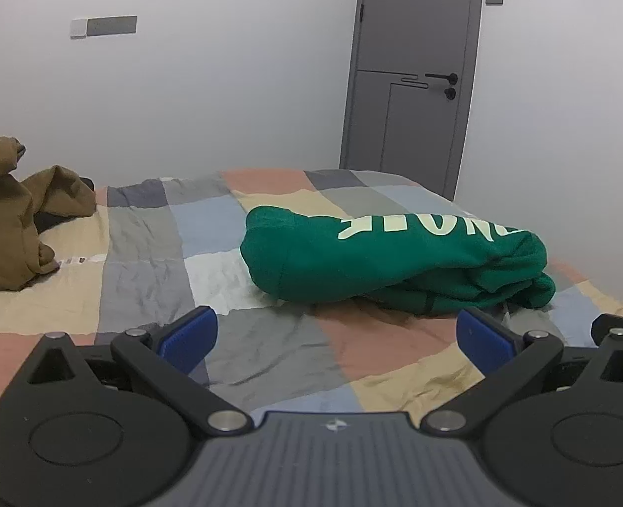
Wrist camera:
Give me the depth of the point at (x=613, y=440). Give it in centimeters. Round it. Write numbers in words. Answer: four centimetres
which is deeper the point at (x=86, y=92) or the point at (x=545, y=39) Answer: the point at (x=86, y=92)
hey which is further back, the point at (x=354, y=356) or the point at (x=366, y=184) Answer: the point at (x=366, y=184)
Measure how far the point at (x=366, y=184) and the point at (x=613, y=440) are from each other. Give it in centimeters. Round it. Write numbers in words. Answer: one hundred three centimetres
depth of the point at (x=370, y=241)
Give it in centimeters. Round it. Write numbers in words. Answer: forty-two centimetres
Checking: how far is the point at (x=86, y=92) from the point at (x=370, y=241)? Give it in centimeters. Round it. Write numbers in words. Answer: one hundred seventy-six centimetres
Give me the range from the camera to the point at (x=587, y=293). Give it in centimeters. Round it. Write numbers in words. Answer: forty-three centimetres
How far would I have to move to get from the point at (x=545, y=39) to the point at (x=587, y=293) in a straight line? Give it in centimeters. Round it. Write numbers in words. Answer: one hundred ten centimetres
